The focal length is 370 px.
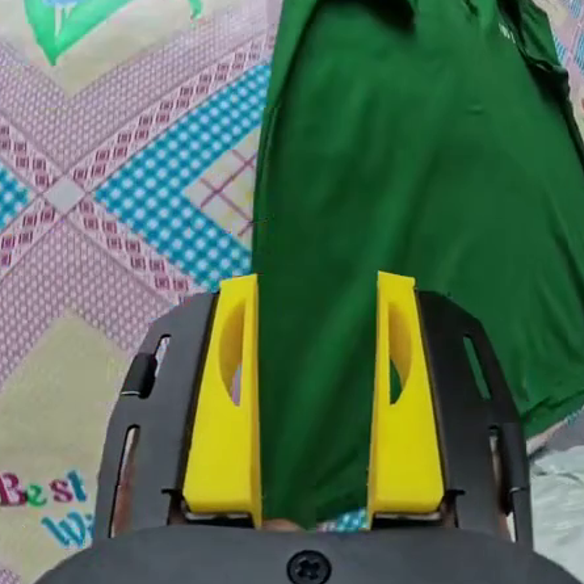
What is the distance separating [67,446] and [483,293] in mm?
355

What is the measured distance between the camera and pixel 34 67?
0.182 meters

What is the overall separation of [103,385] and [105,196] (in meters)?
0.109

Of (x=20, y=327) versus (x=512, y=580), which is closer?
(x=512, y=580)

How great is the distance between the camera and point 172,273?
21.0 centimetres

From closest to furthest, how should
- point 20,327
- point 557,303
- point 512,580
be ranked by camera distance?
point 512,580
point 20,327
point 557,303

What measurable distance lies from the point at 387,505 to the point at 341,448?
7.79 inches

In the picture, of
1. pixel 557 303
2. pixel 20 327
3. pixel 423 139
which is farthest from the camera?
pixel 557 303

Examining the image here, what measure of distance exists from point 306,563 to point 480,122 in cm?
42.3

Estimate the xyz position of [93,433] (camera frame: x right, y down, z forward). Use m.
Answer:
(-0.115, 0.081, 0.187)

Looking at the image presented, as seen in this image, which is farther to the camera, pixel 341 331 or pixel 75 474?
pixel 341 331

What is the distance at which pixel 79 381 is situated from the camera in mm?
186

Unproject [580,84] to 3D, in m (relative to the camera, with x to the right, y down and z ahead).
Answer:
(0.565, -0.412, 0.515)

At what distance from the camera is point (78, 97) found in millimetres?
194

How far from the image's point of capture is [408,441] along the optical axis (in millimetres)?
71

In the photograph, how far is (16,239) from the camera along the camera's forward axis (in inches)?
6.96

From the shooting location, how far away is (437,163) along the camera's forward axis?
0.305 metres

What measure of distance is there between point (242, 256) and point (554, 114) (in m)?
0.544

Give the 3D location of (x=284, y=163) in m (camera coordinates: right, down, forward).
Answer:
(-0.006, -0.088, 0.243)

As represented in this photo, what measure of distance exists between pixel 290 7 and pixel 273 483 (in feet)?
1.177

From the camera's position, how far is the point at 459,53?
346 millimetres

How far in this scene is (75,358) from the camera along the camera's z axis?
0.612ft

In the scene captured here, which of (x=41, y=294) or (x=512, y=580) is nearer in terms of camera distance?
(x=512, y=580)
